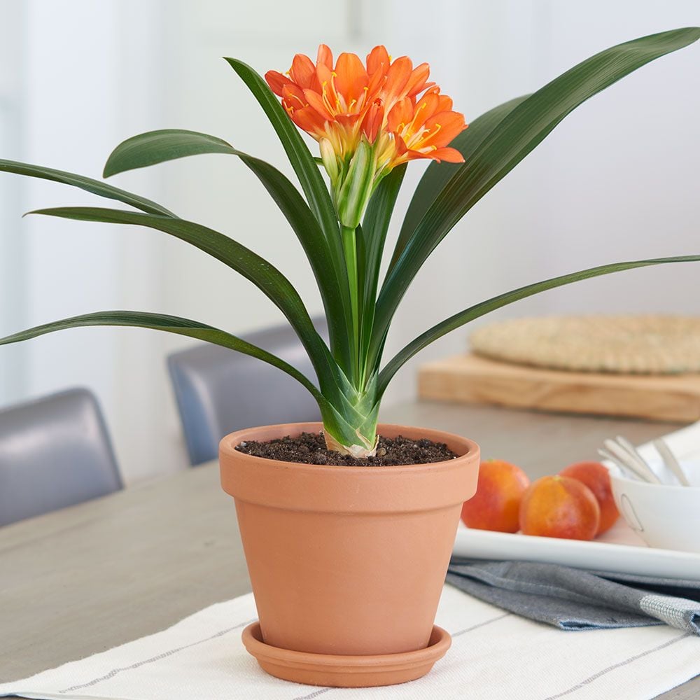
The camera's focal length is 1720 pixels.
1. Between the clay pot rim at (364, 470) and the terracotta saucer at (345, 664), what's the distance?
about 14.4 centimeters
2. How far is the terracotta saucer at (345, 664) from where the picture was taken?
about 118.6 centimeters
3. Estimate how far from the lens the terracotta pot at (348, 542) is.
about 116.3 centimeters
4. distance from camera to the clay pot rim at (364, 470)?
about 114.3 centimeters
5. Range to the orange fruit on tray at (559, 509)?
about 149.4 centimeters
